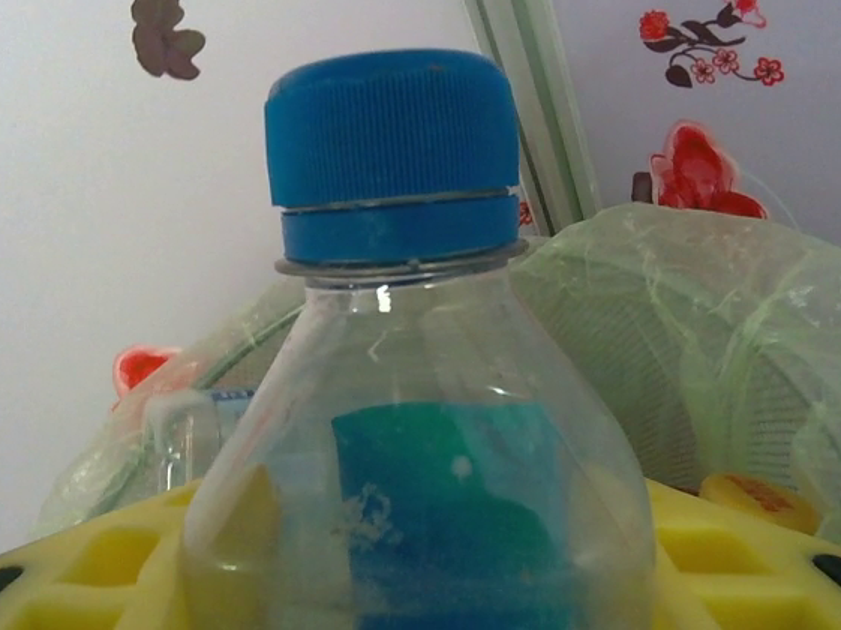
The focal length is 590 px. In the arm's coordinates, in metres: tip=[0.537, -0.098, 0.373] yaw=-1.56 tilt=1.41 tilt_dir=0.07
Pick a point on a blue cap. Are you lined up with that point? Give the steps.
Blue cap: at (395, 158)
Where the gripper would land if lowered vertically: (415, 499)
Error right in the picture ~ 0.018 m, ignoring height (the point only appears left of the landing spot because of the viewpoint)
Error up in the picture ~ 0.010 m
Picture right, in the arm's axes = (cos(yaw), sin(yaw)) = (cos(-1.56), sin(-1.56)) = (0.011, -1.000)
Picture up, in the arm's axes = (-sin(yaw), cos(yaw)) = (1.000, 0.011)
Move = error right * picture right + error up * picture up = 0.018 * (0.011, -1.000) + 0.010 * (1.000, 0.011) = (0.010, -0.018) m
Goal = tip + move = (0.537, -0.098) + (0.010, -0.018) = (0.547, -0.116) m
Length of the move = sqrt(0.010**2 + (-0.018)**2) = 0.021 m
Lined up (within 0.02 m)? 0.021 >= 0.02, so no
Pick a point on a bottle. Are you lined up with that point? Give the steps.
Bottle: at (421, 473)
Where the gripper would land if lowered vertically: (415, 499)
Error right in the picture ~ 0.012 m
Error up in the picture ~ -0.016 m, ignoring height (the point only appears above the landing spot because of the viewpoint)
Picture right, in the arm's axes = (cos(yaw), sin(yaw)) = (cos(-1.56), sin(-1.56)) = (0.011, -1.000)
Picture up, in the arm's axes = (-sin(yaw), cos(yaw)) = (1.000, 0.011)
Move = error right * picture right + error up * picture up = 0.012 * (0.011, -1.000) + (-0.016) * (1.000, 0.011) = (-0.016, -0.012) m
Goal = tip + move = (0.537, -0.098) + (-0.016, -0.012) = (0.521, -0.110) m
Length of the move = sqrt((-0.016)**2 + (-0.012)**2) = 0.02000 m
Lined up (within 0.02 m)? 0.02000 >= 0.02, so no
